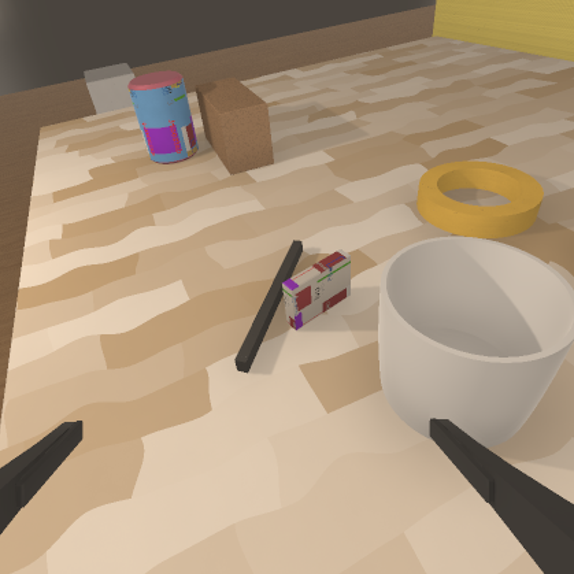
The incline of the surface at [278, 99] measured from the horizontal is 0 degrees.
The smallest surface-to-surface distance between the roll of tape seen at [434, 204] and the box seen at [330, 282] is 5.0 inches.
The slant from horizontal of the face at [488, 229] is 90 degrees.
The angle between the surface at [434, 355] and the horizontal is 89 degrees.
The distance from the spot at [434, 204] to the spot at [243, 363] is 9.4 inches.
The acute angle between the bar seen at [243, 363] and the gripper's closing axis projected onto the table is 69 degrees.
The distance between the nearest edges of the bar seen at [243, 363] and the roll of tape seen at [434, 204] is 5.1 inches.
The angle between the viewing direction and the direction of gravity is 48 degrees.
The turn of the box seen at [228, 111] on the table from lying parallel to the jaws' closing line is 71 degrees.
